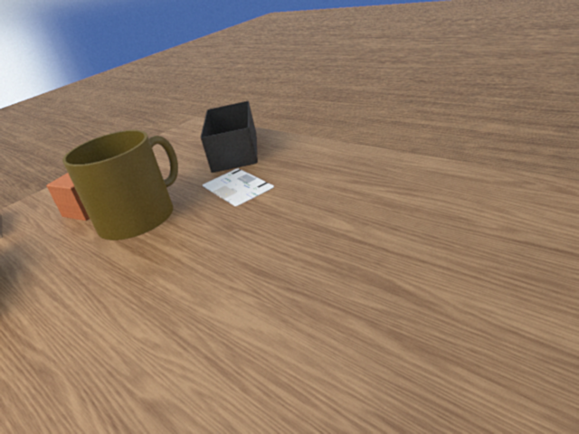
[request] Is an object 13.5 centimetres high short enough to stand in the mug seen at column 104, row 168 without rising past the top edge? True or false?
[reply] false
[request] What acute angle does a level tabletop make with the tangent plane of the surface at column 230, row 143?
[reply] 90°
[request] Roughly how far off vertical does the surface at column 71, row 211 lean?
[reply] 0°
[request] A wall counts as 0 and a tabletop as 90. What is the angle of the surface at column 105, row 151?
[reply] 0°
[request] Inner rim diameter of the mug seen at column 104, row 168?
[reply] 8.4 centimetres
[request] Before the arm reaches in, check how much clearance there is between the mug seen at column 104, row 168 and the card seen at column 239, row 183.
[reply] 3.4 centimetres
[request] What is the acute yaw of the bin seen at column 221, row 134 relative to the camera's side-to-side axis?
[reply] 86°
